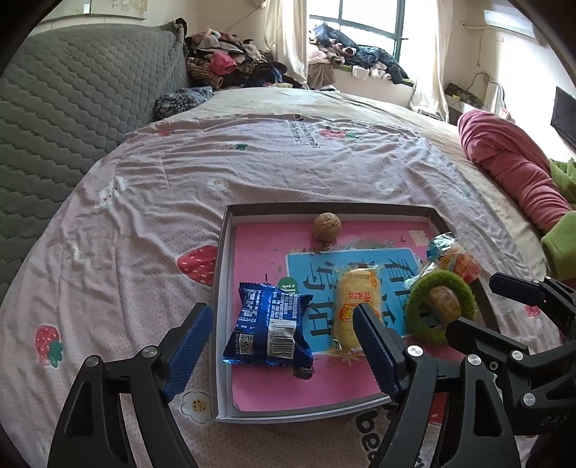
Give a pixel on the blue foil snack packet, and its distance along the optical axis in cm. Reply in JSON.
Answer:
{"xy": [268, 326], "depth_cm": 17.1}

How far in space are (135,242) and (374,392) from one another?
32.7cm

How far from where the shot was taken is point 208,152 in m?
0.40

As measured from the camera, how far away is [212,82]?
1.10m

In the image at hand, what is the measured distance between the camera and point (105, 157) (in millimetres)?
402

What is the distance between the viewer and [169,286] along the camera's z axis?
219 millimetres

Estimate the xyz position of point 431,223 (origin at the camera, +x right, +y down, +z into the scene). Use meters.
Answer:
(0.231, -0.037, 0.294)

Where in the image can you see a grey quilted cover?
[79, 108]

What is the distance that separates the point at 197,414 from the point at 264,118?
2.245 feet

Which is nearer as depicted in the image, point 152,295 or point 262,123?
point 152,295

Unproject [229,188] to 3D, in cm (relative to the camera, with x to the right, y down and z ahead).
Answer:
(-8.4, -9.0, 32.5)

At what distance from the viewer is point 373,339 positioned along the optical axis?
0.09 metres

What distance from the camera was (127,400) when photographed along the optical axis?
0.13m

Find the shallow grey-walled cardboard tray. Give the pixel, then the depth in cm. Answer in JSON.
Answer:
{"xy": [221, 288], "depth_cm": 20.2}

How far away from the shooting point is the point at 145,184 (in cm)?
33.7

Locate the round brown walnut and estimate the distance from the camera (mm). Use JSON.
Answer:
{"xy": [327, 226], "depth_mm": 255}

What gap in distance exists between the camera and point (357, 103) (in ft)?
3.11

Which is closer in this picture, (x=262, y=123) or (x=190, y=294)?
(x=190, y=294)

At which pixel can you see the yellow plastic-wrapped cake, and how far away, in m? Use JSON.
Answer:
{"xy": [355, 289], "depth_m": 0.194}

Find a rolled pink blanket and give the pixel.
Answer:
[511,169]

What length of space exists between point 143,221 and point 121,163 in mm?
259

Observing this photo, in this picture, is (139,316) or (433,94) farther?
(433,94)

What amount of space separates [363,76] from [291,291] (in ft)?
9.01
